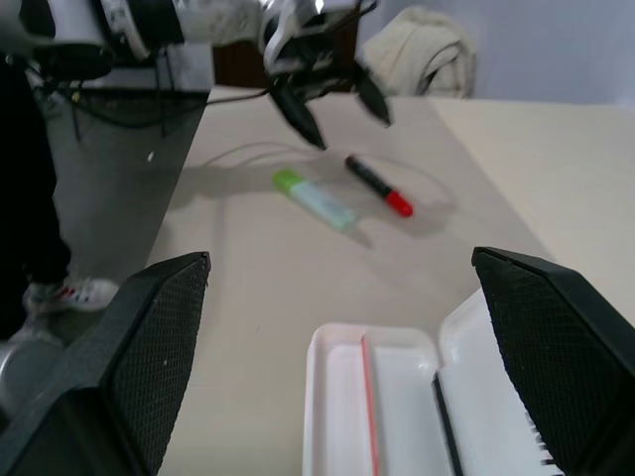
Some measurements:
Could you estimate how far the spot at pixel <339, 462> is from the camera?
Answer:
0.228m.
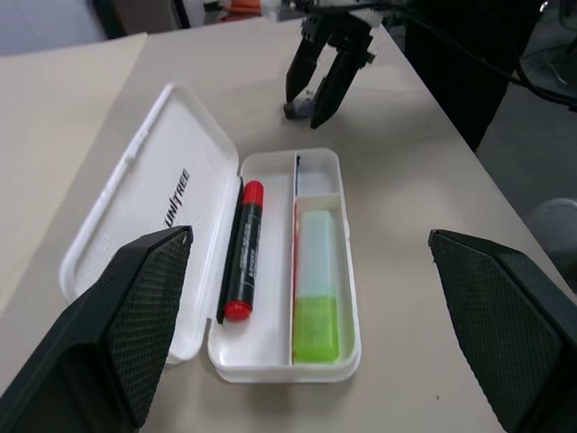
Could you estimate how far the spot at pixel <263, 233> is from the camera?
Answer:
0.264m.
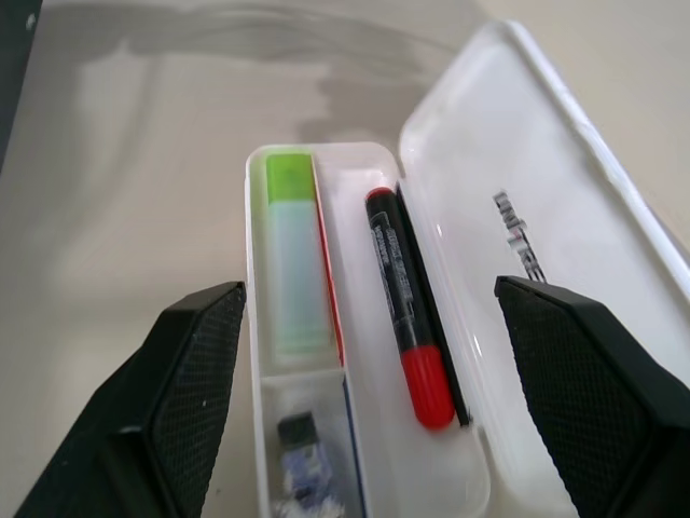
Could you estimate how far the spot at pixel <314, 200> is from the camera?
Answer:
0.229m.
